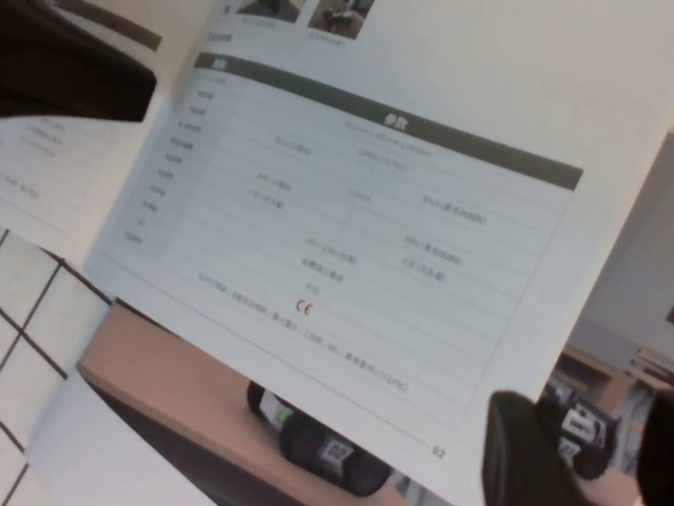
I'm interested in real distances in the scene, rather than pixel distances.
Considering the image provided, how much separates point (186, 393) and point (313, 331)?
0.205 feet

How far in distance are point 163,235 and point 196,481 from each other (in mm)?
108

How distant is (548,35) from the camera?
246mm

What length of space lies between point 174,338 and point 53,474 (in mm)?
86

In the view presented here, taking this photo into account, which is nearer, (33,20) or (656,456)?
(656,456)

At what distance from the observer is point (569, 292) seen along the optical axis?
0.717 feet

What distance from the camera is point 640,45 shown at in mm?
232

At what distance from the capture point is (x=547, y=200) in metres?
0.229

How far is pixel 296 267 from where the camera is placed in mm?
257

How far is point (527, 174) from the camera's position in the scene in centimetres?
23.3

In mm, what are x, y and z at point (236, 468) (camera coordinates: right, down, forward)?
(-38, 78, 249)

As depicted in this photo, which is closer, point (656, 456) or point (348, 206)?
point (656, 456)

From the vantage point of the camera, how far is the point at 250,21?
0.295 meters

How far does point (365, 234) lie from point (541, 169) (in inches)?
2.71

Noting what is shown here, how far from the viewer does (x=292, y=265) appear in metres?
0.258

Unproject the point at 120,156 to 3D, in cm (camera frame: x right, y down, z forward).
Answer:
(-9.9, -5.1, 29.7)

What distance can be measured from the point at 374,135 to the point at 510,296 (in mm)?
86

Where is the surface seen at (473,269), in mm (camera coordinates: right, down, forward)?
(50, 1, 232)

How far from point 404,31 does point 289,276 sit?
112 millimetres

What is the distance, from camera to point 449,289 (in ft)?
0.764
